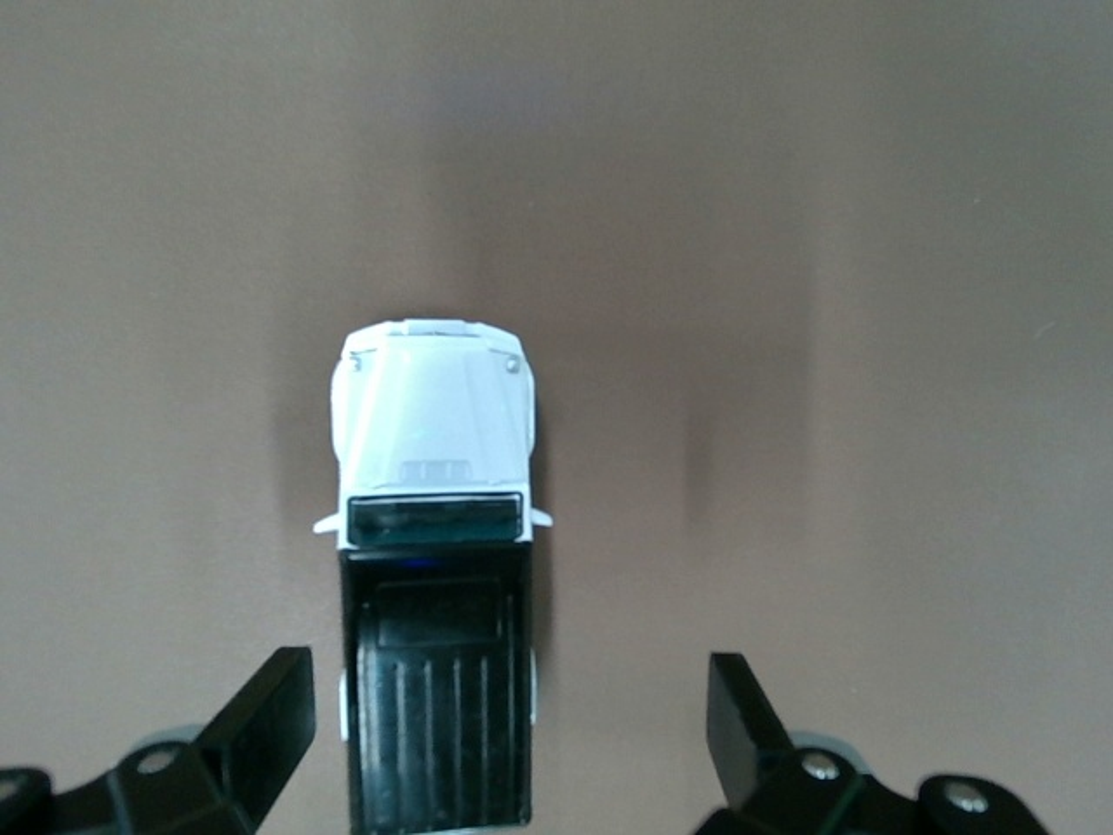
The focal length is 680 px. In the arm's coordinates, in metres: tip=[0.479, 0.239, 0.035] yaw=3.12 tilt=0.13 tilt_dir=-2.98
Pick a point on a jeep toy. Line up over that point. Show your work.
Jeep toy: pixel (437, 472)
Going straight down, the gripper lands at: (516, 665)
Error right in the image: about -0.019 m
Error up in the image: about 0.047 m
Image right, in the arm's axes = (cos(yaw), sin(yaw)) = (cos(3.12), sin(3.12)) = (-1.000, 0.022)
Image up, in the arm's axes = (-sin(yaw), cos(yaw)) = (-0.022, -1.000)
Move = error right * image right + error up * image up = -0.019 * (-1.000, 0.022) + 0.047 * (-0.022, -1.000) = (0.018, -0.047) m
Target = tip + move = (0.479, 0.239) + (0.018, -0.047) = (0.497, 0.192) m
Distance to move = sqrt(0.018^2 + (-0.047)^2) = 0.050 m
Lined up before the move (within 0.02 m)? 0.050 >= 0.02, so no
